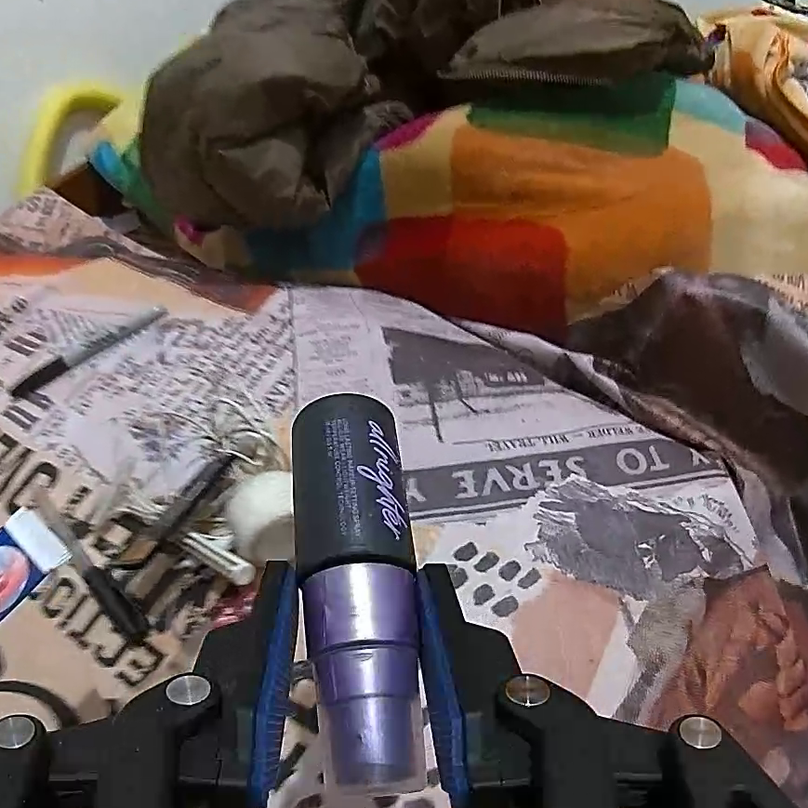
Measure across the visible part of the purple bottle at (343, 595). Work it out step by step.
True size ≈ 2.2 cm
Edges: (302, 598), (415, 590)
Apparent size = √((415 - 302)² + (598 - 590)²) = 113 px
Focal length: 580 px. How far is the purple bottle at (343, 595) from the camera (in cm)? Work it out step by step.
Distance from the camera = focal length · true size / apparent size = 580 · 2.2 / 113 = 11.3 cm
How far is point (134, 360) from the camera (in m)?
0.368
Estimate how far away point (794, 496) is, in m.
0.270
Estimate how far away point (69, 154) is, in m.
1.170
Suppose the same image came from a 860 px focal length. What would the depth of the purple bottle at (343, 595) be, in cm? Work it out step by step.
Distance from the camera = focal length · true size / apparent size = 860 · 2.2 / 113 = 16.7 cm
